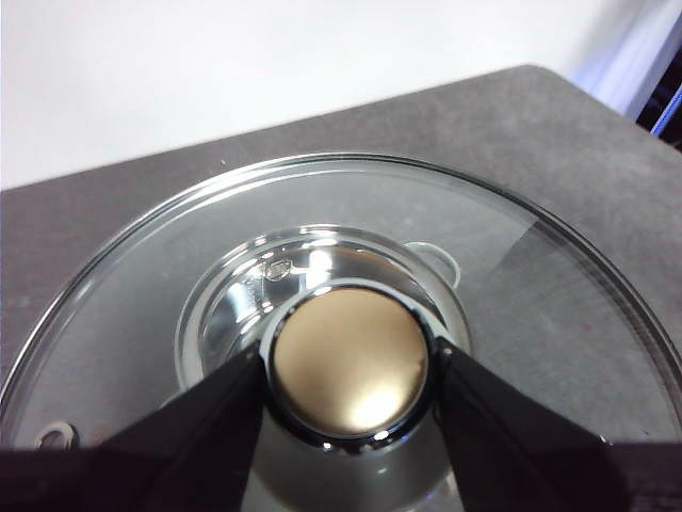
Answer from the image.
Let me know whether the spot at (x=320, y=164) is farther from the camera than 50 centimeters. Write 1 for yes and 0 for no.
0
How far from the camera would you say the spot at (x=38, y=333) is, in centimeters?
About 17.7 centimeters from the camera.
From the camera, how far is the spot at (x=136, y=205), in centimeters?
I'd estimate 64.4 centimeters.
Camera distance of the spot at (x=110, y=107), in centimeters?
Around 61.9 centimeters.
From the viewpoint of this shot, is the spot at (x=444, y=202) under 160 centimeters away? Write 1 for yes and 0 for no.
1
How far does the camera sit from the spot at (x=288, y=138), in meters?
About 0.784 meters.
